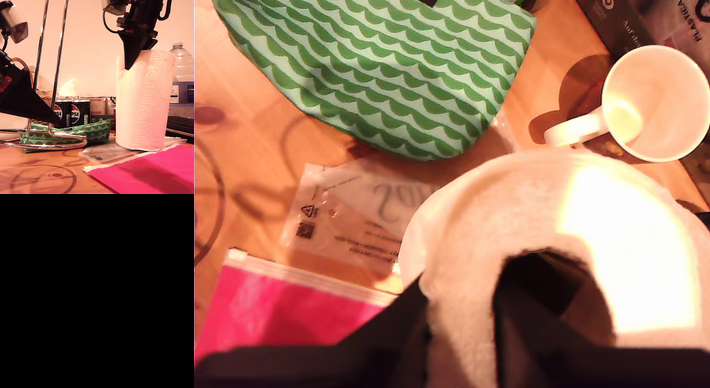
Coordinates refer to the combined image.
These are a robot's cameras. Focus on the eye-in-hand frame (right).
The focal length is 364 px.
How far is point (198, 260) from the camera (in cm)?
29.1
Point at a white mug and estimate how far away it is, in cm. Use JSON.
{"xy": [653, 100], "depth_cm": 29.7}
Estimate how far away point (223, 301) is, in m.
0.291
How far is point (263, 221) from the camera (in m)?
0.298
